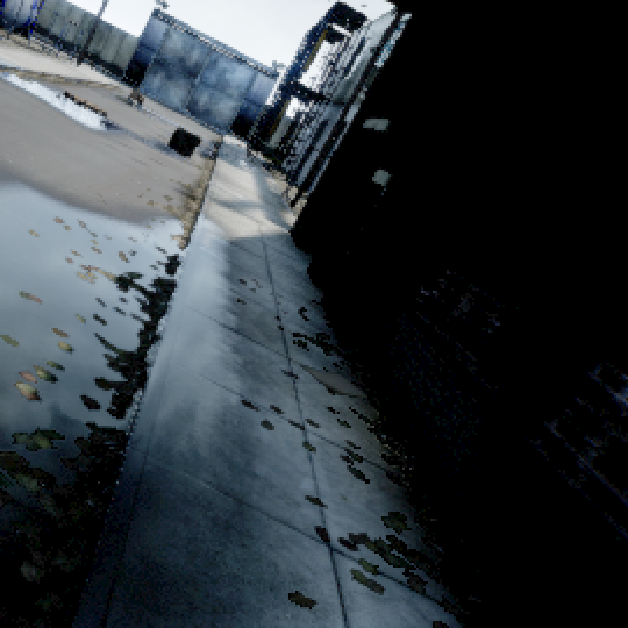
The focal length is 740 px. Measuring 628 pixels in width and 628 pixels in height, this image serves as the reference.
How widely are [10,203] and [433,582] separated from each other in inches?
267

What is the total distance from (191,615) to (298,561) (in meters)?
1.16

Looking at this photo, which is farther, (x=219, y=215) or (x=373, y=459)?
(x=219, y=215)

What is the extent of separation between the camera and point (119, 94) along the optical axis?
41.9 meters

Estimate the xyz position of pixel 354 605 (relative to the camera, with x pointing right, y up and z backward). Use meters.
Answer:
(0.19, -1.71, -4.53)

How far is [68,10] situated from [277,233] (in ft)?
163

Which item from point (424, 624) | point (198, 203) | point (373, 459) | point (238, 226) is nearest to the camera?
point (424, 624)

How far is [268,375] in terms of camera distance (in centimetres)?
765

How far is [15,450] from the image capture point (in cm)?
425

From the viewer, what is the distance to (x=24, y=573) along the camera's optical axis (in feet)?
11.1

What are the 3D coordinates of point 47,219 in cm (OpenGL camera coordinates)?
(-352, 125, -930)

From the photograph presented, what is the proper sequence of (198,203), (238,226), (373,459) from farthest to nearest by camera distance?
1. (198,203)
2. (238,226)
3. (373,459)

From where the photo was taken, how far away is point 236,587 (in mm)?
3980

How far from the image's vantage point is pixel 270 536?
4696 millimetres

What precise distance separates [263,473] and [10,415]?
1889 mm

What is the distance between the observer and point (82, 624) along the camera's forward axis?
120 inches

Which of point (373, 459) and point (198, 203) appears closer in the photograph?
point (373, 459)

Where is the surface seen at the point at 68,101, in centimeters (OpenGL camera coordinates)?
(-841, 730, -2418)

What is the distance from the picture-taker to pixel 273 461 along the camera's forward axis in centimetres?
575

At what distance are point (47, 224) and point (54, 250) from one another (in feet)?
3.28

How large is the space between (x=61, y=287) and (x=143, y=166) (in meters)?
12.1

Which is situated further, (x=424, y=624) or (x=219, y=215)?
(x=219, y=215)

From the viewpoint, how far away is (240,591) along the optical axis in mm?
3968
